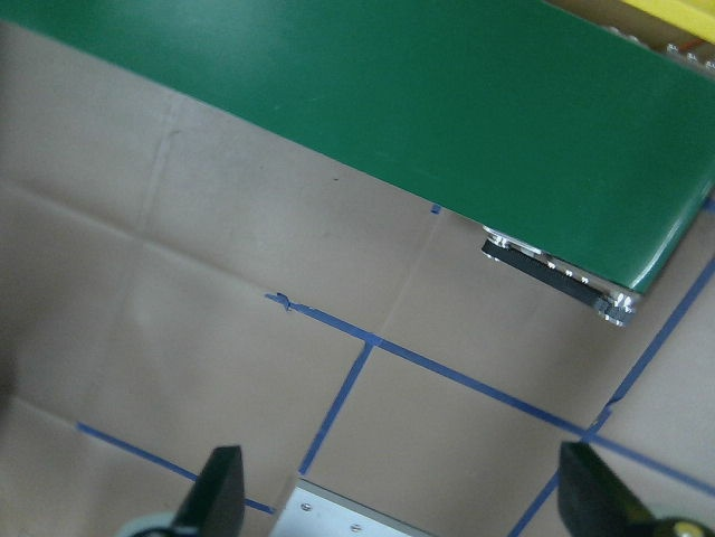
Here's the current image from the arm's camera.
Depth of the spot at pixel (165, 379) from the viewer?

547 millimeters.

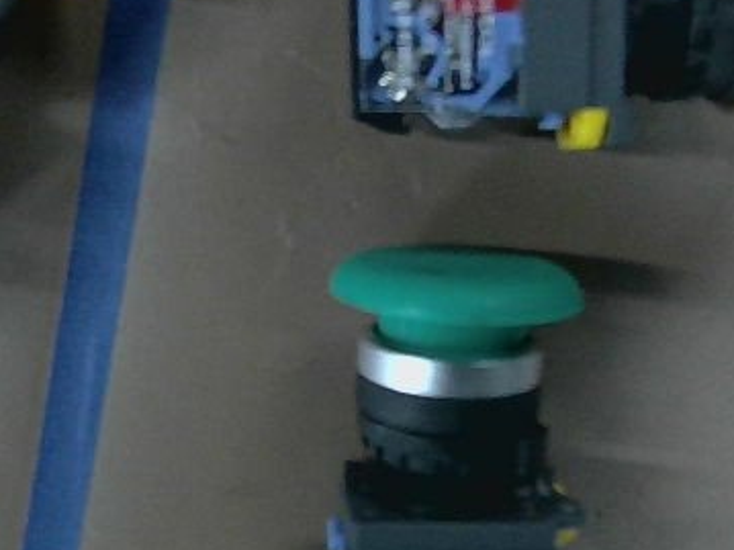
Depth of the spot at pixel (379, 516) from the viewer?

143 millimeters.

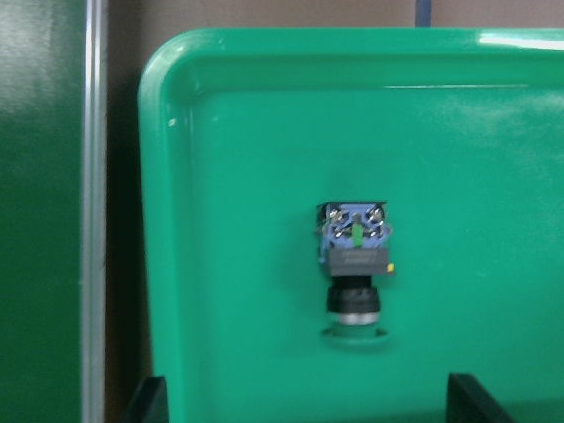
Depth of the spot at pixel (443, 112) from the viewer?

286 millimeters.

